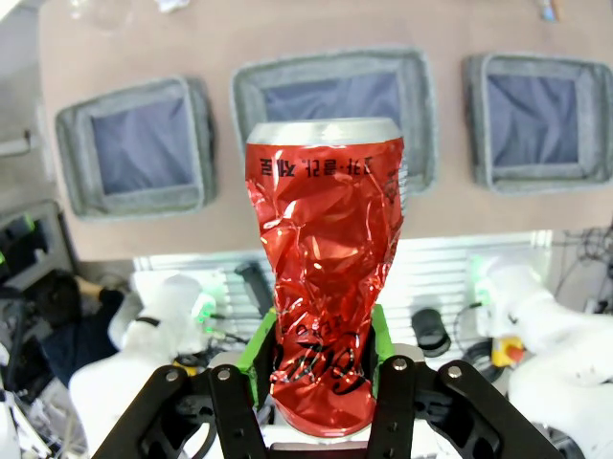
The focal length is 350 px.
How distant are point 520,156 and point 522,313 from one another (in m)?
0.307

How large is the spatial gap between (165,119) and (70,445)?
223.3 cm

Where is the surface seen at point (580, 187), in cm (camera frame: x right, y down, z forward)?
(47.6, -8.7, 46.6)

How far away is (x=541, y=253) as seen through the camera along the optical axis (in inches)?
28.58

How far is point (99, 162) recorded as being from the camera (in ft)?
1.955

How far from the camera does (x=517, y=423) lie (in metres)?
0.073

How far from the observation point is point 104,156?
0.591 meters

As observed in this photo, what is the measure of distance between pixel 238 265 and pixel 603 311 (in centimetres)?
217.1

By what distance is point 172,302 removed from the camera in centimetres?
75.8

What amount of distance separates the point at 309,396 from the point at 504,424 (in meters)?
0.074

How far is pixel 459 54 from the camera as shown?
1.582 feet

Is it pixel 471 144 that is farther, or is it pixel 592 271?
pixel 592 271

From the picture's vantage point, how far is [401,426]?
0.079 meters

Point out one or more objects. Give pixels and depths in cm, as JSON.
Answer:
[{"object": "red can", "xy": [326, 221], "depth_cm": 10.4}]

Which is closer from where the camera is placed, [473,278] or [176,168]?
[176,168]

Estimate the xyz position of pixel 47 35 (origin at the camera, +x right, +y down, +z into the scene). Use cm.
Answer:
(-54.7, -43.2, 50.5)

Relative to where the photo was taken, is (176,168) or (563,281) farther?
(563,281)

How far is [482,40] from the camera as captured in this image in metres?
0.467
